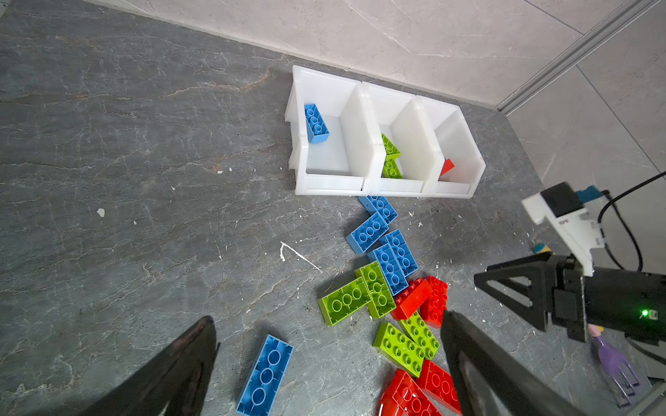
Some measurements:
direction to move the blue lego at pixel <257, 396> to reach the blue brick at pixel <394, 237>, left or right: right
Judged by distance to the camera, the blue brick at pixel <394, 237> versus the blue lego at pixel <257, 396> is farther.
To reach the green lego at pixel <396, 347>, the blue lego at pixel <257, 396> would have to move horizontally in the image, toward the right.
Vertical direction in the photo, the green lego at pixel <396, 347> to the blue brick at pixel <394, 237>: up.
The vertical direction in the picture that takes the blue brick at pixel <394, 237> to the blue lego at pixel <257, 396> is down.
